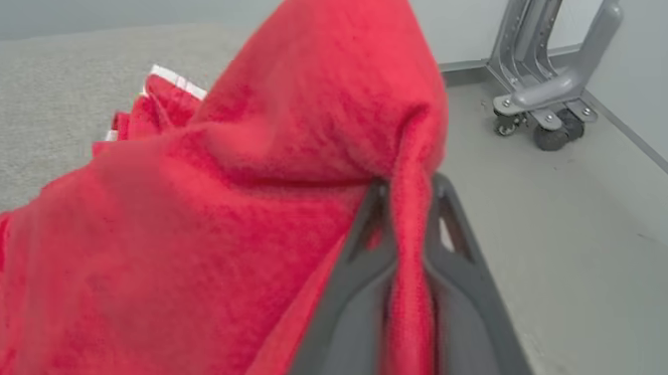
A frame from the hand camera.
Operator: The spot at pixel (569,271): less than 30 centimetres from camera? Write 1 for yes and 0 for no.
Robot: 0
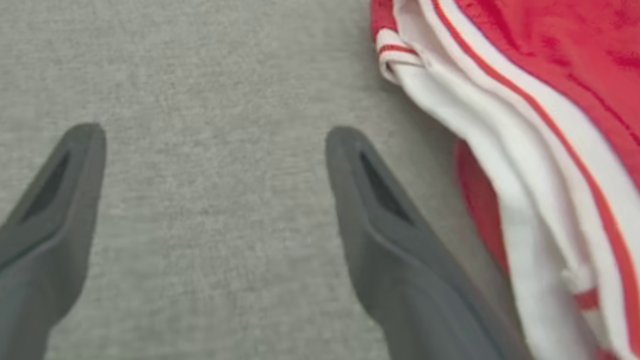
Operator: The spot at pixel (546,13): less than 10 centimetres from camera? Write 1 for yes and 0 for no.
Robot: 0
